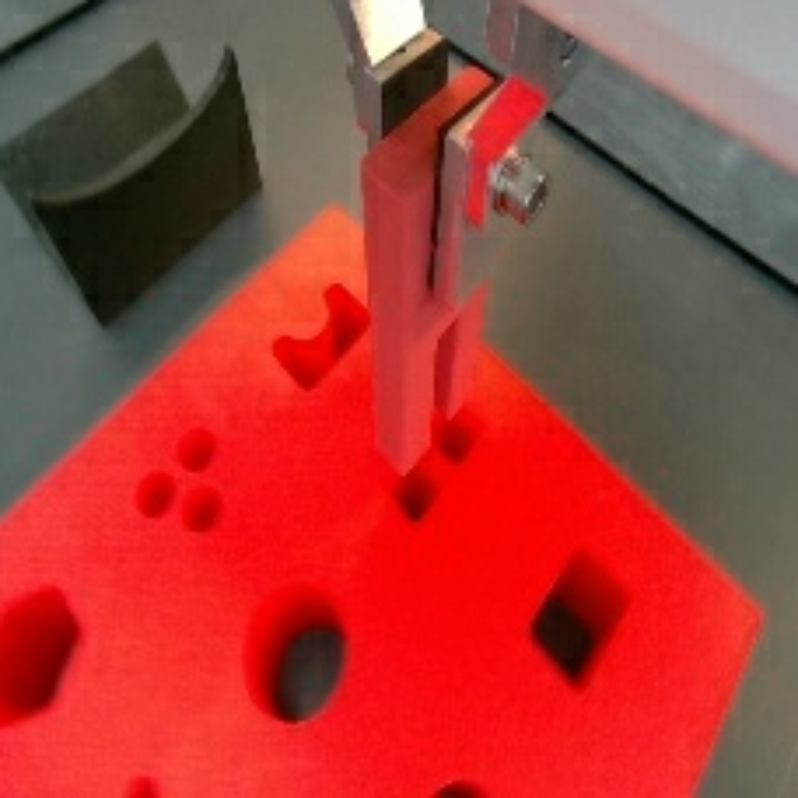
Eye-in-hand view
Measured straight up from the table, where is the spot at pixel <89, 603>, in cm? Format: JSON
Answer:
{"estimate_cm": 5.3}
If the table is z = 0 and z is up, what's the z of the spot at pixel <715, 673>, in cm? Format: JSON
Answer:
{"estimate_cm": 5.1}
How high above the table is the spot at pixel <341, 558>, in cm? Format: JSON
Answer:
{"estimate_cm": 5.2}
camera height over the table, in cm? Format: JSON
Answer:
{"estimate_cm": 25.5}
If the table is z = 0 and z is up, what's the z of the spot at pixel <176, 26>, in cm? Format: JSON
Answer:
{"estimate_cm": 0.0}
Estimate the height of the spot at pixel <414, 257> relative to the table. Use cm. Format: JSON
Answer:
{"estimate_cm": 15.5}
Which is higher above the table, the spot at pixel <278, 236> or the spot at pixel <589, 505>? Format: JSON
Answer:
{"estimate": "spot at pixel <589, 505>"}
